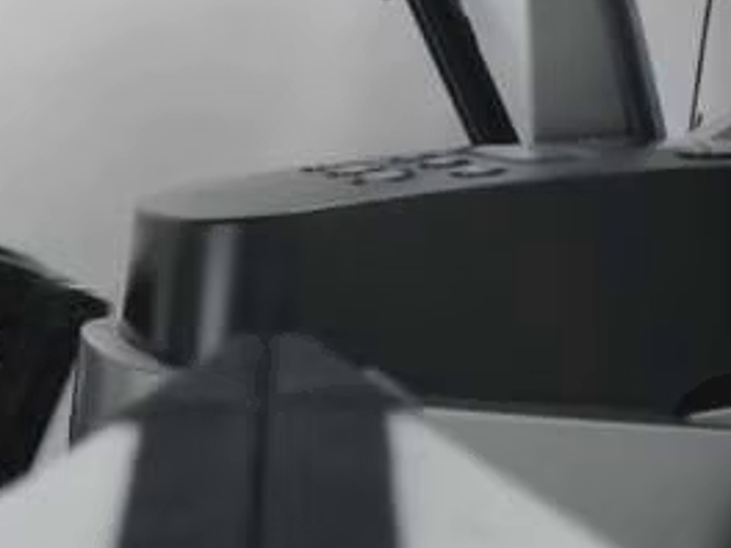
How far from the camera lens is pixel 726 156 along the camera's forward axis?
0.942ft

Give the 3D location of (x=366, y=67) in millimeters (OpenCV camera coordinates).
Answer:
(0, -103, 894)

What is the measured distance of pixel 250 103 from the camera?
0.903m

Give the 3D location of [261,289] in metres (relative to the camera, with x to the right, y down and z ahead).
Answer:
(-0.016, 0.002, 0.264)

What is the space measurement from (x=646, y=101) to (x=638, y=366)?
0.091m

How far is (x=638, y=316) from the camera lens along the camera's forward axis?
0.911ft

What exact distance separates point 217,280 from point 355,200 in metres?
0.024

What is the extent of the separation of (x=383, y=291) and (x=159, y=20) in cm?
64.7

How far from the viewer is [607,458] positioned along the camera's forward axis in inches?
10.46

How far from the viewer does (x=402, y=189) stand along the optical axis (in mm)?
274

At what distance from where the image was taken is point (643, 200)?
0.909ft

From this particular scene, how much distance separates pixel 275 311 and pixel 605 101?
4.48 inches

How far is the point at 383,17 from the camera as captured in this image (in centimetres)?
88.5

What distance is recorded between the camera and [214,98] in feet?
2.962

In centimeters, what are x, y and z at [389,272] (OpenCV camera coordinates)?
(0.3, 0.0, 26.7)

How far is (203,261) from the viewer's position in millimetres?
267
